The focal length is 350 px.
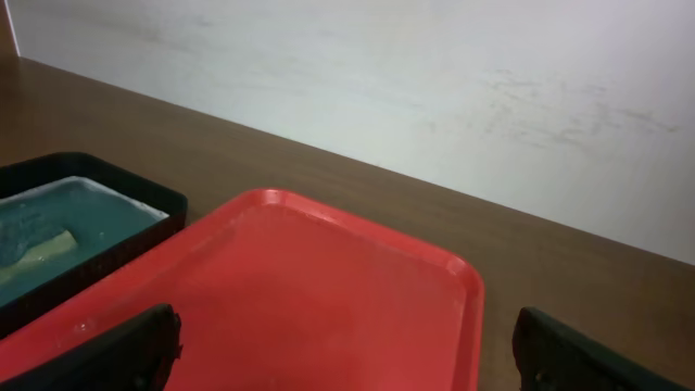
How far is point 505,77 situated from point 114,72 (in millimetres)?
788

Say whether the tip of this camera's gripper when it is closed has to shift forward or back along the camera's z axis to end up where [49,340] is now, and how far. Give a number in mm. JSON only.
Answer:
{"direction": "forward", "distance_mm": 151}

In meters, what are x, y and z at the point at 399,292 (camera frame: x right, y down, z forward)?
(0.056, 0.101, 0.362)

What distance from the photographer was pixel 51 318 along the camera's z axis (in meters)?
0.251

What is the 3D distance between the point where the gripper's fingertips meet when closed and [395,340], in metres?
0.238

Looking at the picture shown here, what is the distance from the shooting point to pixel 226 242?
15.03 inches

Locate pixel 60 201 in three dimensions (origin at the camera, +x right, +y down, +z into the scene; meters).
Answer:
(-0.313, 0.008, 0.384)

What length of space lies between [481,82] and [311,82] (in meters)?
0.286

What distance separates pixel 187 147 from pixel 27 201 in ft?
0.770

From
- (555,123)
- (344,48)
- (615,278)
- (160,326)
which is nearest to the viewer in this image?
(160,326)

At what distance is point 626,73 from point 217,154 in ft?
1.993

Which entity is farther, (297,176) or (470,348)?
(297,176)

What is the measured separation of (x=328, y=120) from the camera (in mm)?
646

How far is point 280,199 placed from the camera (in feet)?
1.537

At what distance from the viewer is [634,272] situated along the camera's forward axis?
0.489 meters

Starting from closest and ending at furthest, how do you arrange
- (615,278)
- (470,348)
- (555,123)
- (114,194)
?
(470,348) < (114,194) < (615,278) < (555,123)

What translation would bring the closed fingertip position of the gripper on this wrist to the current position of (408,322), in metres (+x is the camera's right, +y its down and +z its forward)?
(0.061, 0.085, 0.236)

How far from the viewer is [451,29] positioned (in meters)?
0.526

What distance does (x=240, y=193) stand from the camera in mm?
481

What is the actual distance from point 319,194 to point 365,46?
0.260 metres

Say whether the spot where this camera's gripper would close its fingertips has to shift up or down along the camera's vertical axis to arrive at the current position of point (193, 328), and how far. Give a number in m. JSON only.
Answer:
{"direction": "down", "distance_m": 0.073}

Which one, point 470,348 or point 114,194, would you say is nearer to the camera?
point 470,348

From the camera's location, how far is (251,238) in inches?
15.56

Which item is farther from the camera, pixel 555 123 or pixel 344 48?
pixel 344 48

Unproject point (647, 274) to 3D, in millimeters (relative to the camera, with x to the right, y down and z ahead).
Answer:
(426, 112, 490)

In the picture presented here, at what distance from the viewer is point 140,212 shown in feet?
1.286

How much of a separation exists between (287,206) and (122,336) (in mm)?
393
